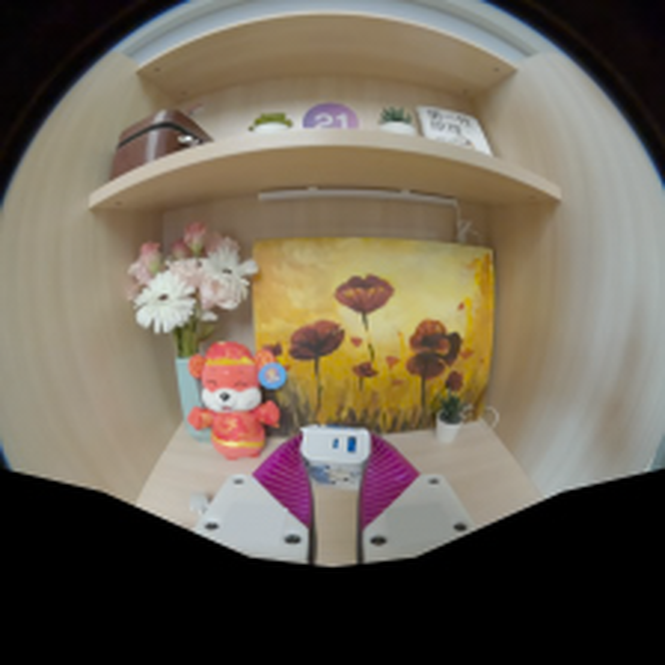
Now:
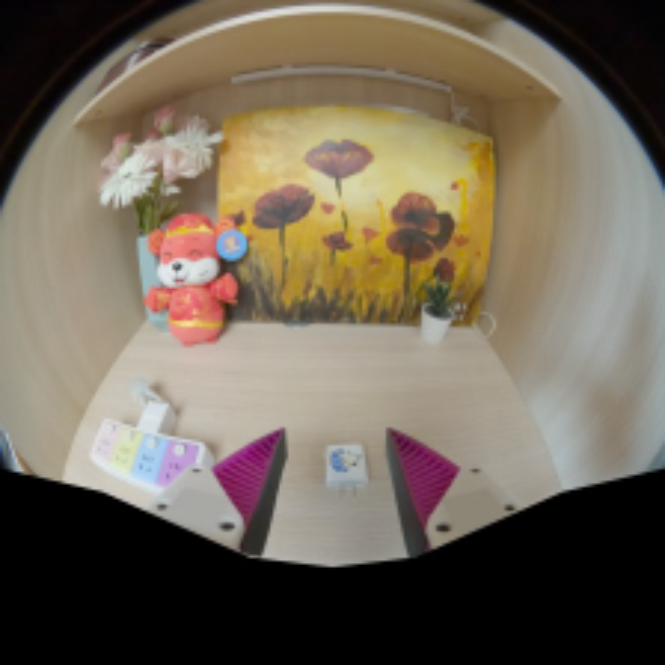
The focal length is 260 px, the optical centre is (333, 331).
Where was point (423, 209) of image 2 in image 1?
[435, 333]
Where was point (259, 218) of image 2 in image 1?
[295, 350]
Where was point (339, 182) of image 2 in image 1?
[366, 317]
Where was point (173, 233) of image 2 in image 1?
[216, 361]
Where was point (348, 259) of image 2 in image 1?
[375, 384]
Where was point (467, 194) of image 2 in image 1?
[472, 311]
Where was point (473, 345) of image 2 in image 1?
[481, 438]
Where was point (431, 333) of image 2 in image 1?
[445, 435]
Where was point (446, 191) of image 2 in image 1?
[454, 313]
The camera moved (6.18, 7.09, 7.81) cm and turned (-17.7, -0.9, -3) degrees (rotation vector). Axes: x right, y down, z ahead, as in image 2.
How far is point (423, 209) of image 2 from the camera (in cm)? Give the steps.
In image 1: (435, 333)
Lens distortion: too large to triangulate
Depth ≈ 38.1 cm
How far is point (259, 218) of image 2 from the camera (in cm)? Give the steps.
In image 1: (295, 350)
Lens distortion: too large to triangulate
Depth ≈ 38.9 cm
